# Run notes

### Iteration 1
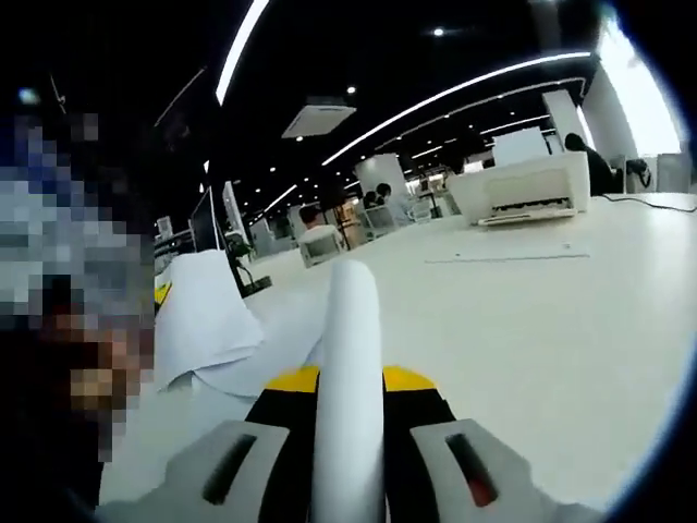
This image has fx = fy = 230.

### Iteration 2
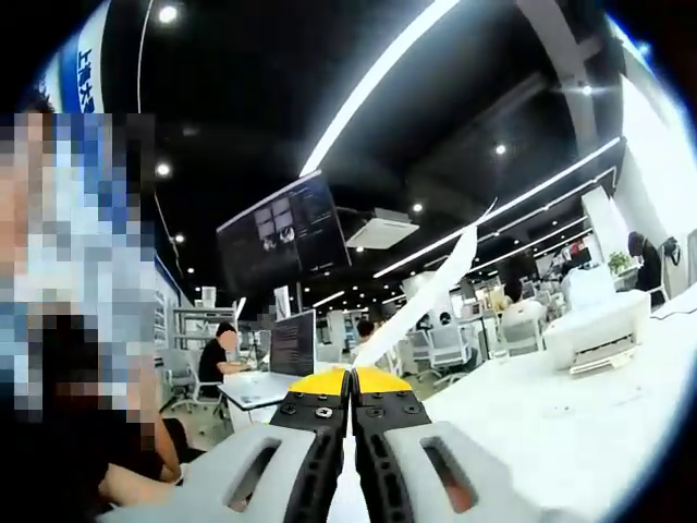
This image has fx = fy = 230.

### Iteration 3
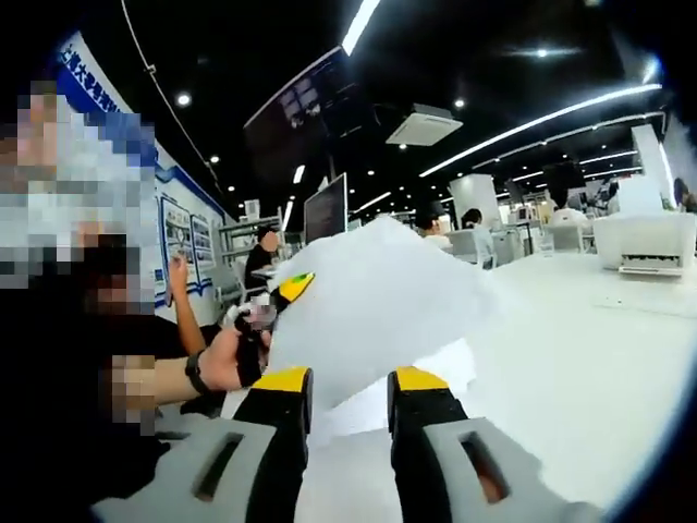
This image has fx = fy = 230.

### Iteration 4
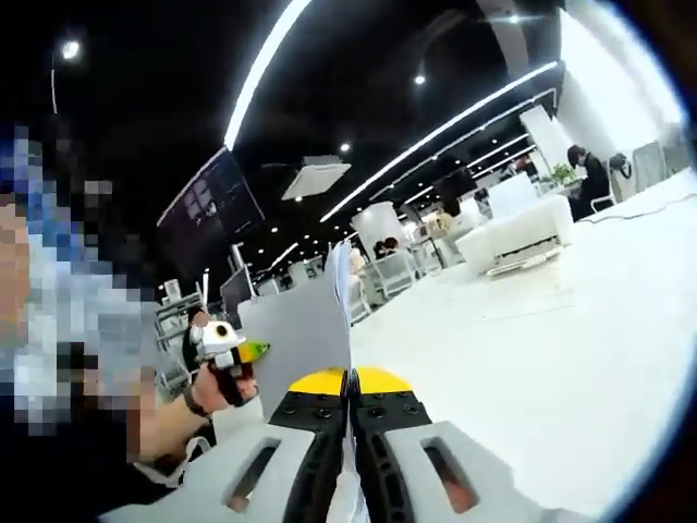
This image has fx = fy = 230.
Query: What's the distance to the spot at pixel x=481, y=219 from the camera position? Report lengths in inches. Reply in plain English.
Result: About 88.8 inches from the camera.
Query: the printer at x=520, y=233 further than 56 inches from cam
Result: no
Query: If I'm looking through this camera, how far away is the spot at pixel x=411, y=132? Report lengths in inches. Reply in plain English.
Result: The camera is 138.9 inches from the spot at pixel x=411, y=132.
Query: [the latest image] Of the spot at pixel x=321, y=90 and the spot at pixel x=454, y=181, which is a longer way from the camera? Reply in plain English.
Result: I'd go with the spot at pixel x=454, y=181.
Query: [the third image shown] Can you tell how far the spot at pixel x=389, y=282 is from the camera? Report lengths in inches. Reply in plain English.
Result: Close to 9.2 inches.
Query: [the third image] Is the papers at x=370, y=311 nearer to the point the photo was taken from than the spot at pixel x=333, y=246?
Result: yes
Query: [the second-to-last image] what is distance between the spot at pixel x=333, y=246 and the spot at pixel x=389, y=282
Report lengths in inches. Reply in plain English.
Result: Roughly 4.2 inches.
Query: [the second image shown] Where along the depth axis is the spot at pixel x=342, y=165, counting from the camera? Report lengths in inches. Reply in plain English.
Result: Close to 100.5 inches.
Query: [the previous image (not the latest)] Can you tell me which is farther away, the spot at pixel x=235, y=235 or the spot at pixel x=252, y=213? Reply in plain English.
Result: The spot at pixel x=235, y=235.
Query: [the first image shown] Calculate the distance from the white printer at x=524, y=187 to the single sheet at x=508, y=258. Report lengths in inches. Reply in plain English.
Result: 13.0 inches
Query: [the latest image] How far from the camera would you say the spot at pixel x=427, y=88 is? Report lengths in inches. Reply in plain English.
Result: Maybe 95.1 inches.
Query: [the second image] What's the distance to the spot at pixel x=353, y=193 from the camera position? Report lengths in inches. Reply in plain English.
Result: The spot at pixel x=353, y=193 sits about 120.5 inches away.
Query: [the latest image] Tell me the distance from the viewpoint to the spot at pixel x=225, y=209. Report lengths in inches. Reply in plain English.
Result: 30.7 inches or so.
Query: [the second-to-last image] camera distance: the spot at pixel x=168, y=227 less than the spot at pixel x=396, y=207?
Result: yes
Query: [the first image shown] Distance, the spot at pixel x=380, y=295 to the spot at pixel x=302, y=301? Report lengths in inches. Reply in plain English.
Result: Around 6.5 inches, point to point.
